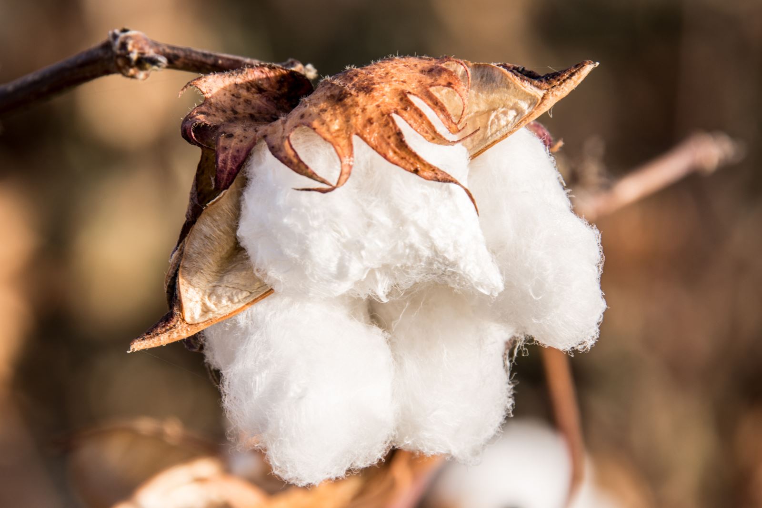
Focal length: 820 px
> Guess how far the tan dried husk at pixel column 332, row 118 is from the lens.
That's 12.6 cm.
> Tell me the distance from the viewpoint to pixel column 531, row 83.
I'd say 13.2 cm.
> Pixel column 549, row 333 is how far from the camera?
14.1 cm, roughly.
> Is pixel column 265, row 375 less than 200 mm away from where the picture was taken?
Yes
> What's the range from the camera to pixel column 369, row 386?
Pixel column 369, row 386 sits about 14.0 cm away.
